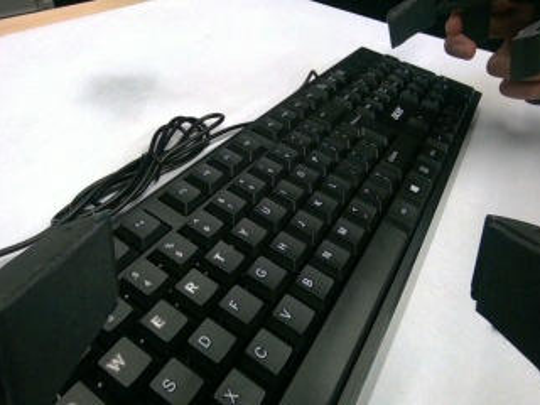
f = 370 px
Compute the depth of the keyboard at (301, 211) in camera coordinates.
approximately 7 in
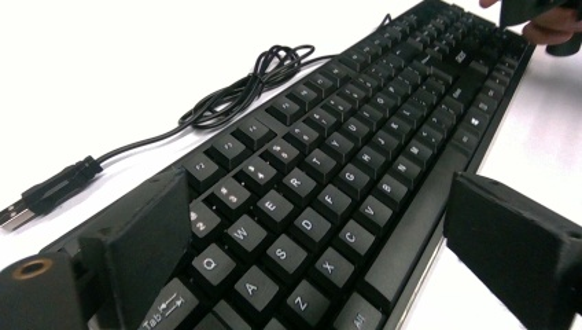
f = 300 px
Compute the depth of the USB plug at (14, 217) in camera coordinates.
approximately 5 in
